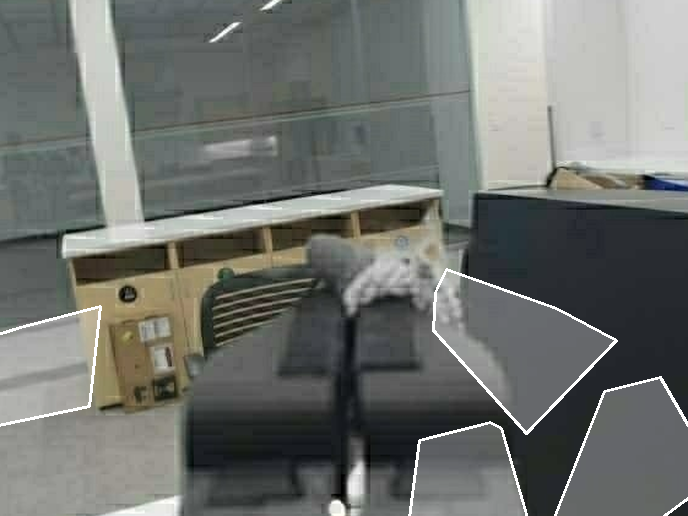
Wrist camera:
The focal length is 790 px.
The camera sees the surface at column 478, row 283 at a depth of 0.50 meters.
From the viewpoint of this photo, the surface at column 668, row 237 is 0.41 meters away.
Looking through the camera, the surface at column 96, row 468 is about 3.01 meters away.
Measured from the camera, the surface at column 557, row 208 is 0.46 meters away.
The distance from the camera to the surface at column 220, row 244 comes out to 3.60 meters.
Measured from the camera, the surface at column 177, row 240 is 3.54 meters away.
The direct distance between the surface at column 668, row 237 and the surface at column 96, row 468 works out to 2.93 meters.
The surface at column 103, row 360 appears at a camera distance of 3.53 meters.
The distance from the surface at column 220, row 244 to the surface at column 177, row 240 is 0.19 meters.
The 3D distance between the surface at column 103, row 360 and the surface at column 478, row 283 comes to 3.26 meters.
